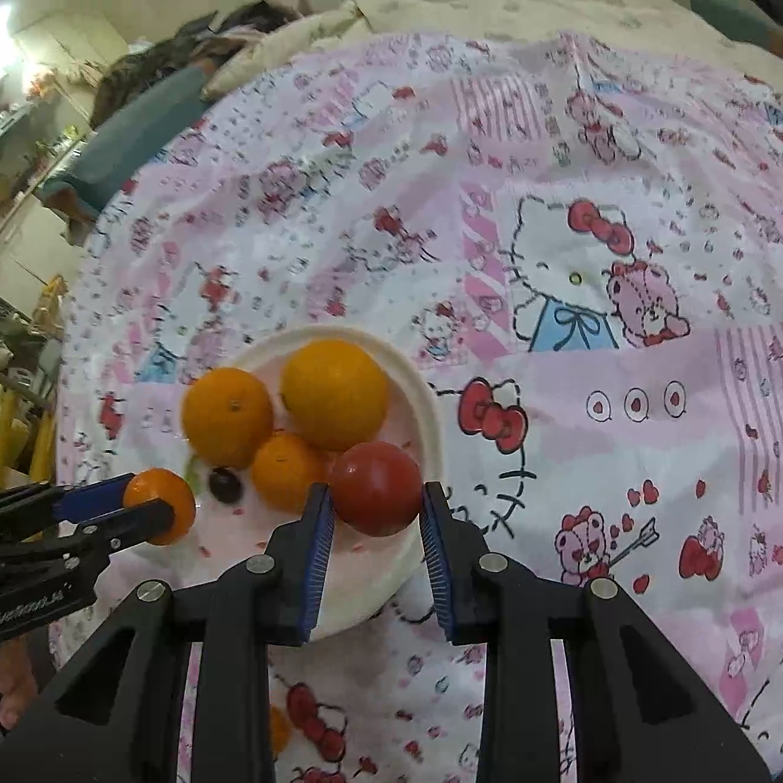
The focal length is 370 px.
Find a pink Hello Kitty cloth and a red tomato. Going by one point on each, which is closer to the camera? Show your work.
Pink Hello Kitty cloth: pixel (617, 256), depth ≈ 18.7 cm
Red tomato: pixel (376, 482), depth ≈ 10.5 cm
Depths: 10.5 < 18.7
Answer: red tomato
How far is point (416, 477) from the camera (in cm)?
11.2
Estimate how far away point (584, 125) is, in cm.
20.8
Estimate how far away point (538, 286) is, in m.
0.207
